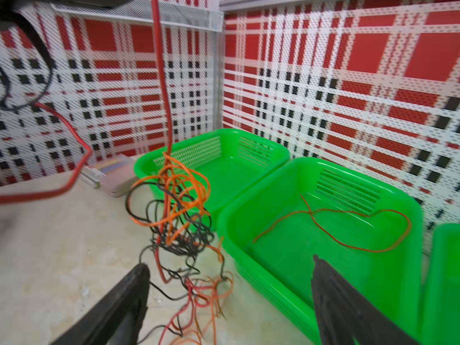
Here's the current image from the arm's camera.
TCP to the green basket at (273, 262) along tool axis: 0.189 m
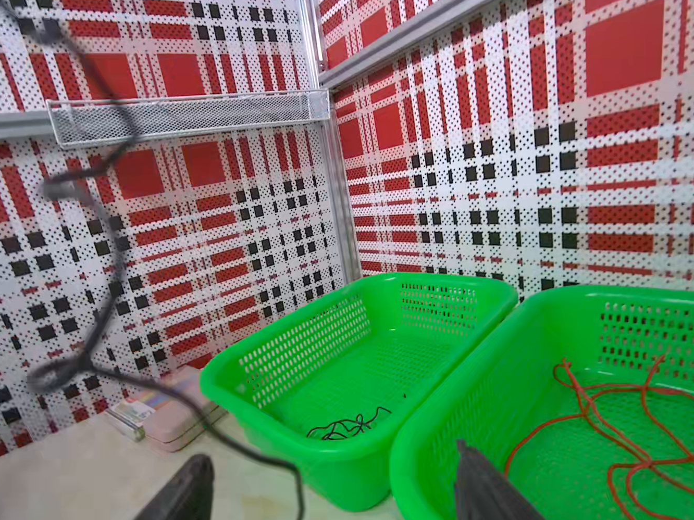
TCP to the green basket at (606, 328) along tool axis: 0.278 m
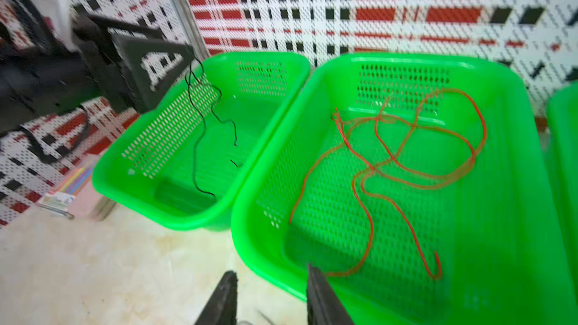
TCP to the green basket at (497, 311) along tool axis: 0.043 m
